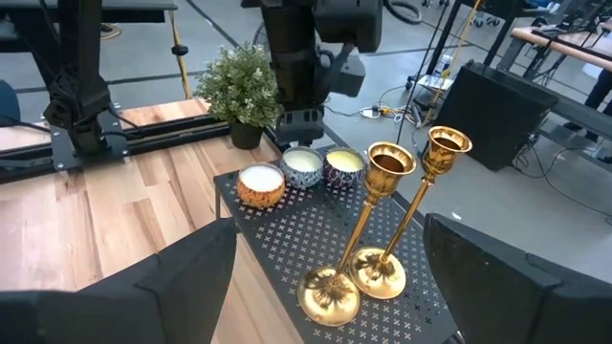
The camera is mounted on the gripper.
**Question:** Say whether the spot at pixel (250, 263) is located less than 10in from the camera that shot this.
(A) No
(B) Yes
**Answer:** A

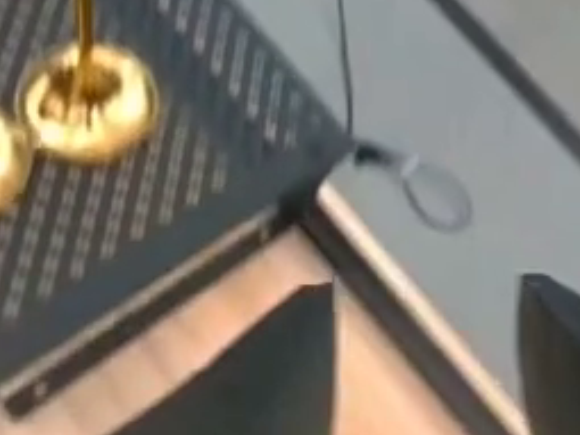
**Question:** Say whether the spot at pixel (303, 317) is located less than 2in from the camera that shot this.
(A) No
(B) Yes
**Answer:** A

